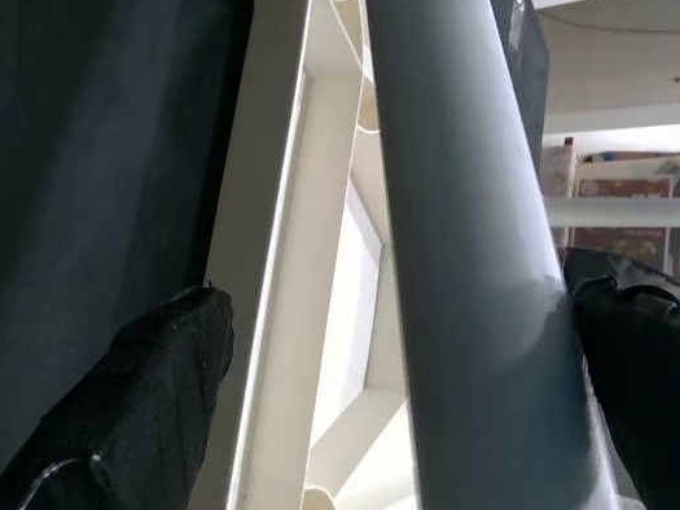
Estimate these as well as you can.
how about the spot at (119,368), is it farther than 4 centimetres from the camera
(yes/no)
yes

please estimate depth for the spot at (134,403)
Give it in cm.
6.5

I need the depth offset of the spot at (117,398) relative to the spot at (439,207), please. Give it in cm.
-3.8

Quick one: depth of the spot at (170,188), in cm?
21.3

